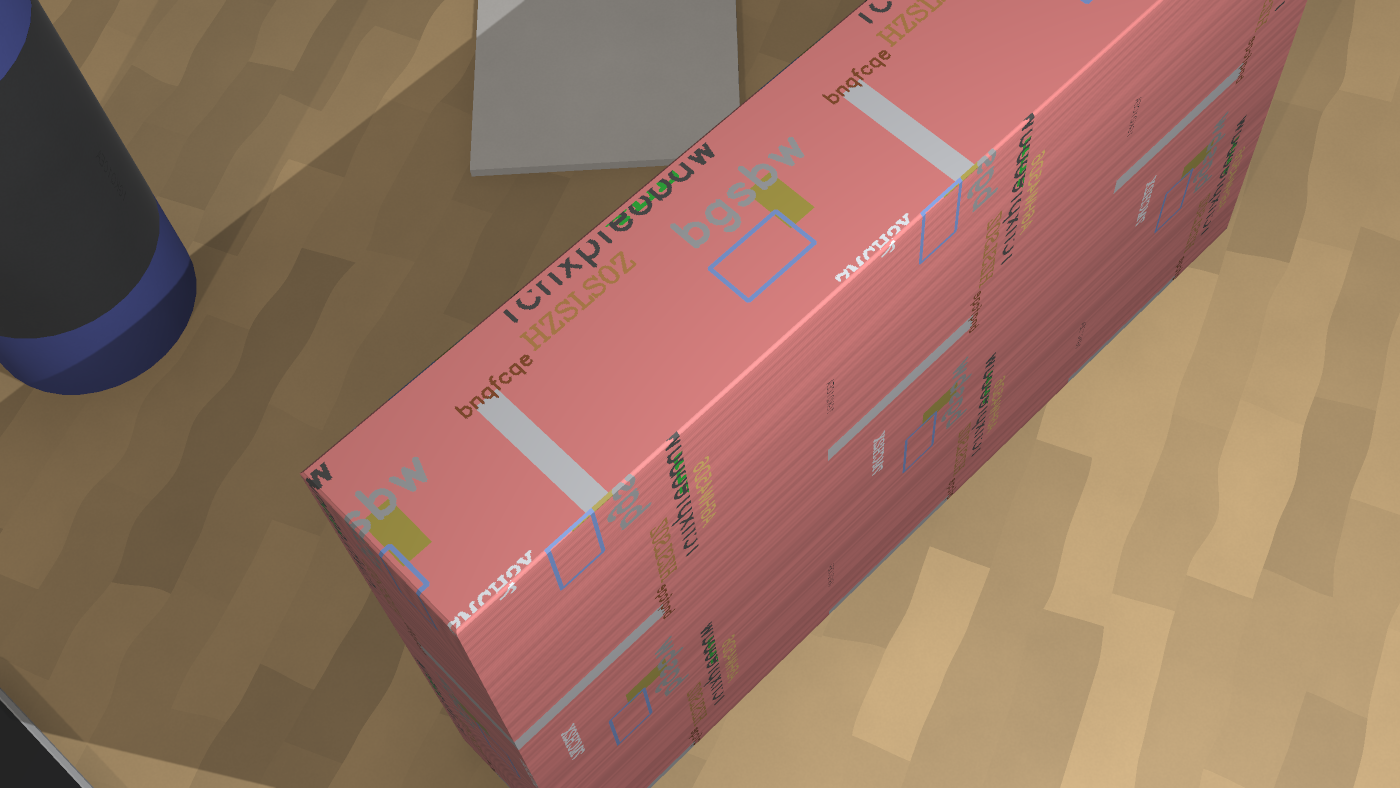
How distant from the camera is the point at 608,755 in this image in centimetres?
49.2

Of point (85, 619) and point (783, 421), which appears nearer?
point (783, 421)

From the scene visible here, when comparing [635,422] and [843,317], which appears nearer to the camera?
[635,422]

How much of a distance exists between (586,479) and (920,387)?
13.7 cm

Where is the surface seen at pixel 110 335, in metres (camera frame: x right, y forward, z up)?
(-0.199, 0.602, 0.020)

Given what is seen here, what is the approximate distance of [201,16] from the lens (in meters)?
0.702

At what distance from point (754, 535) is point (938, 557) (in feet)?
0.423

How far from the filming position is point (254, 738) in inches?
22.10

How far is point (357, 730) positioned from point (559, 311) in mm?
217

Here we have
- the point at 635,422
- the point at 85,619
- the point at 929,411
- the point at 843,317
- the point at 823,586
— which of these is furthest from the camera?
the point at 85,619

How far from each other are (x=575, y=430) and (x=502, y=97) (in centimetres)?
31.1

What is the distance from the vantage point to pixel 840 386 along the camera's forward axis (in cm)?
43.8

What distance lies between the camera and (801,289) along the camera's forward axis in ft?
1.305

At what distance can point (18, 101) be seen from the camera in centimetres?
50.9

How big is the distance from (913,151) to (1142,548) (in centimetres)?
21.2

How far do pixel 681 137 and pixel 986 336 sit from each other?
0.637 ft

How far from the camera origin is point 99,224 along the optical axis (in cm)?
56.6

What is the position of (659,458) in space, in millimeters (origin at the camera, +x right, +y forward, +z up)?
(-9, 384, -14)

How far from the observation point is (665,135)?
0.655 meters

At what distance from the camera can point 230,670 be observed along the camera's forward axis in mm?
573

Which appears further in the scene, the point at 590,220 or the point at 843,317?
the point at 590,220

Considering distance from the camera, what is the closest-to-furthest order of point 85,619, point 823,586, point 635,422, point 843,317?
point 635,422, point 843,317, point 823,586, point 85,619

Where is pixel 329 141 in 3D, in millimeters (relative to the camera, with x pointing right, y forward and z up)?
(-139, 669, 95)
